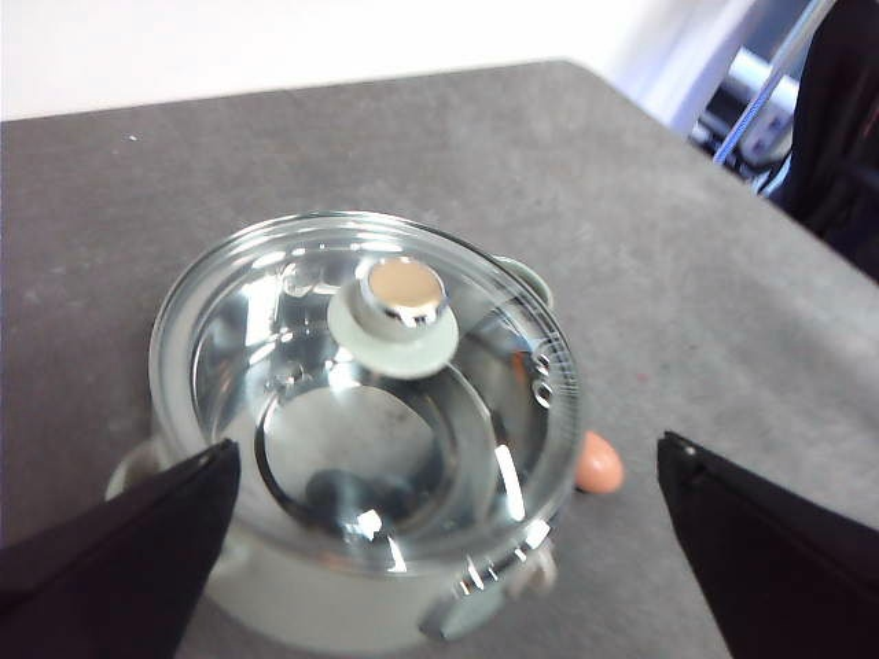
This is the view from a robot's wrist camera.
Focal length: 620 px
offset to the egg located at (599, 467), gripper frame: 0.115 m to the right / 0.195 m down / 0.297 m forward
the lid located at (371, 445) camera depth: 0.463 m
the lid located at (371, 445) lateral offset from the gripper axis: 0.058 m to the left
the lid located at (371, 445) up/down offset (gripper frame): 0.170 m down
